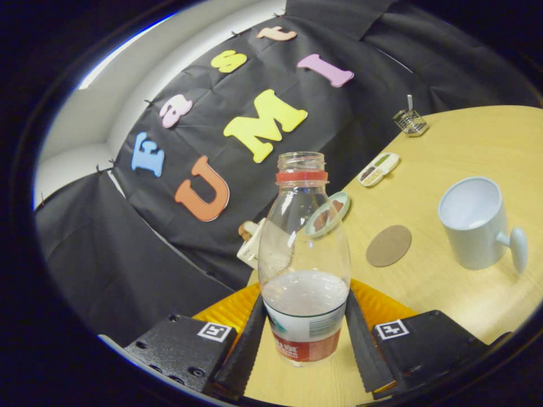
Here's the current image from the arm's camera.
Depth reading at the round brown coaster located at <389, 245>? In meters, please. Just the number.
0.264

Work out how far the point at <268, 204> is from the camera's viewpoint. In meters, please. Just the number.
0.876

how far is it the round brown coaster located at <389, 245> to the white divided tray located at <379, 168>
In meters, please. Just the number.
0.395

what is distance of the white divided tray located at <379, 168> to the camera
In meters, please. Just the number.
0.540

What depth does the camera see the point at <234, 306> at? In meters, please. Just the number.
0.094

